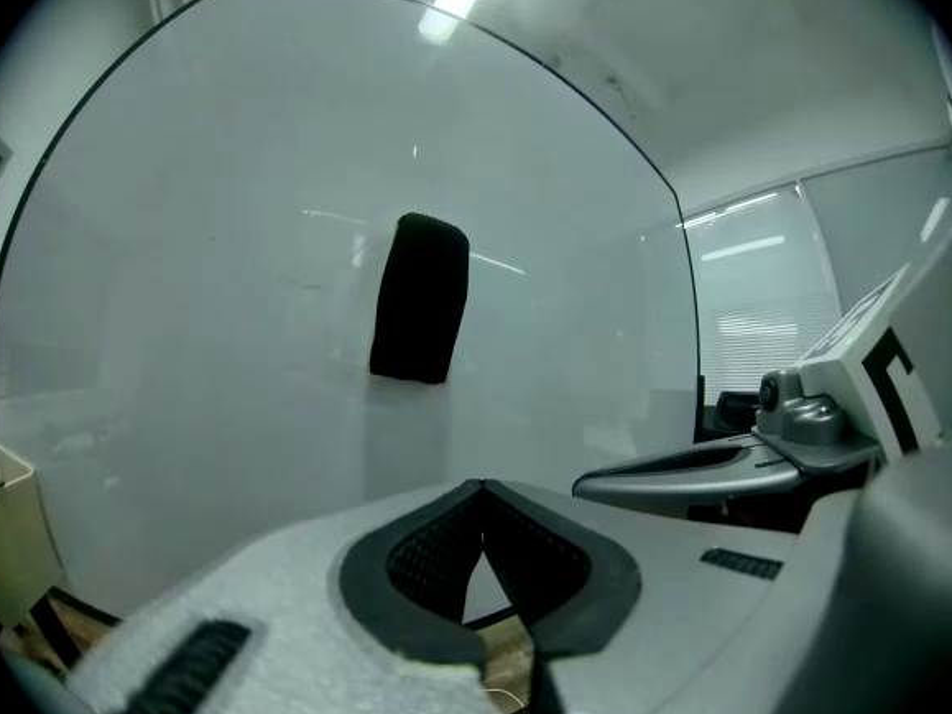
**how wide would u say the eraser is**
6.3 cm

